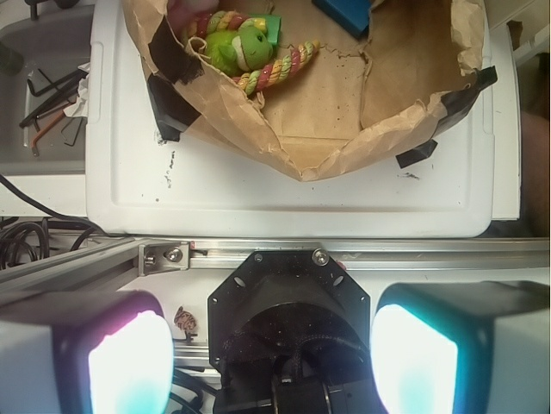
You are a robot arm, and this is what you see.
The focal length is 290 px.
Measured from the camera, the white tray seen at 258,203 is 11 in away.
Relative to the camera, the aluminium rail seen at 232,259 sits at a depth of 11 in.
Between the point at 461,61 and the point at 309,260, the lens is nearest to the point at 461,61.
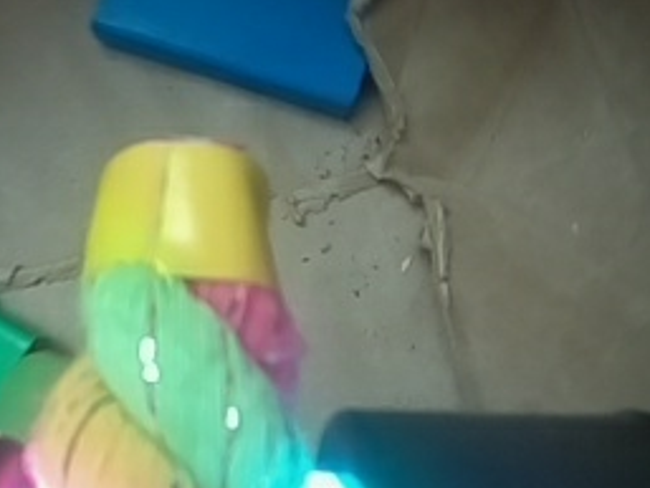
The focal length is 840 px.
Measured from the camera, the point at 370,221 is 8 in away.
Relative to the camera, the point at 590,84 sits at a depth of 8 in.
